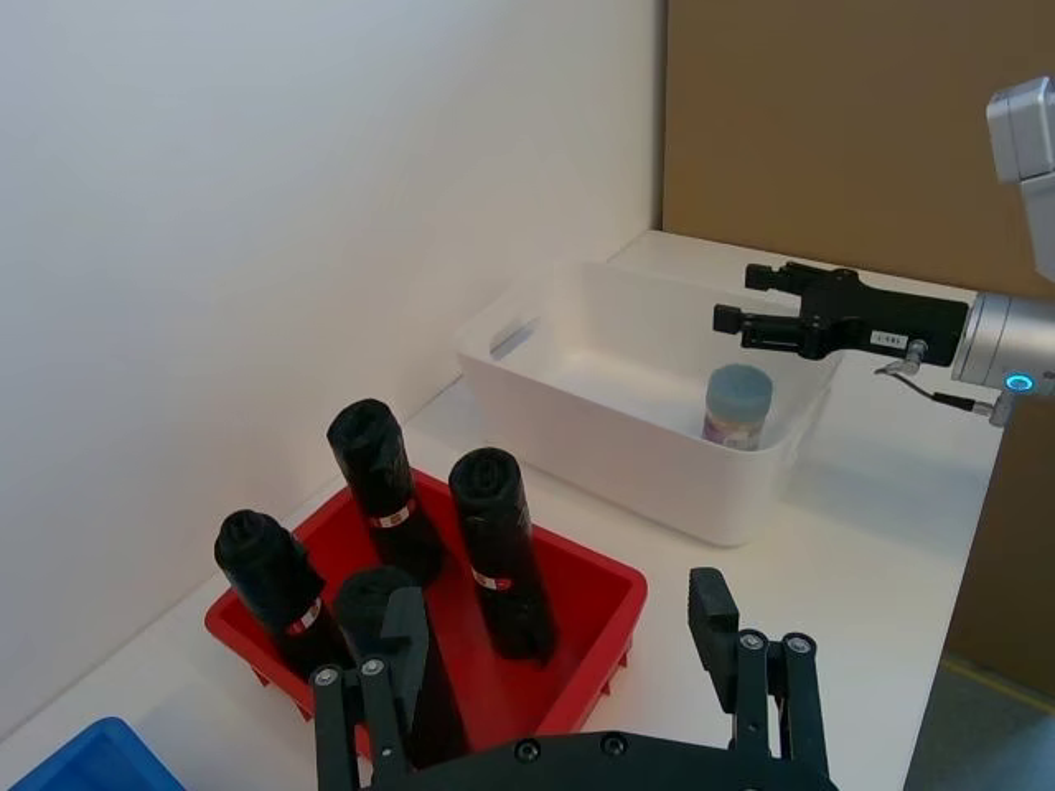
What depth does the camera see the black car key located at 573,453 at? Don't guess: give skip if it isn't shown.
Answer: skip
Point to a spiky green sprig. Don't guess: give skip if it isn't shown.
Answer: skip
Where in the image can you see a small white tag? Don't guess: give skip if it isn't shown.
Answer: 890,338
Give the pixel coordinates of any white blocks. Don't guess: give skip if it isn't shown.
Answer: skip
